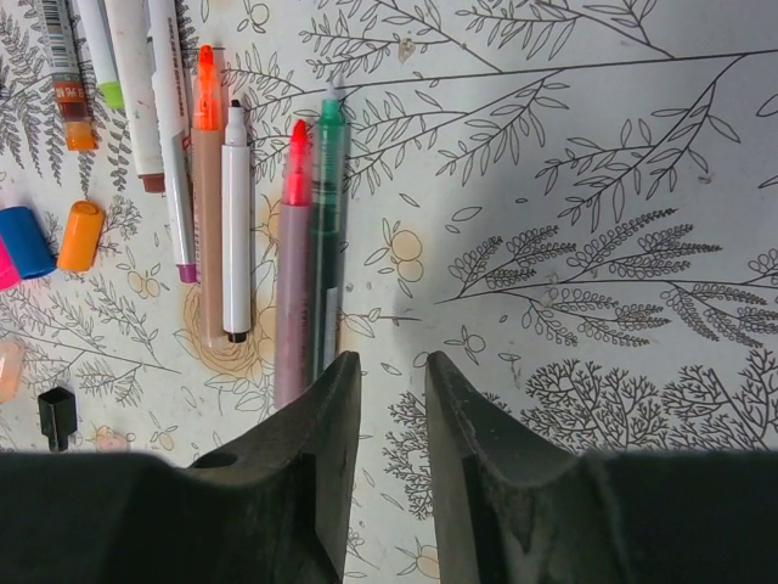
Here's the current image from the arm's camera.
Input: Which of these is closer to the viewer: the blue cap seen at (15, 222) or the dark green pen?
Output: the dark green pen
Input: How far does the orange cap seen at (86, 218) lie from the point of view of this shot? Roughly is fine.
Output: 215 mm
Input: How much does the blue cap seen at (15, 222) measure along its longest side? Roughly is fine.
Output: 33 mm
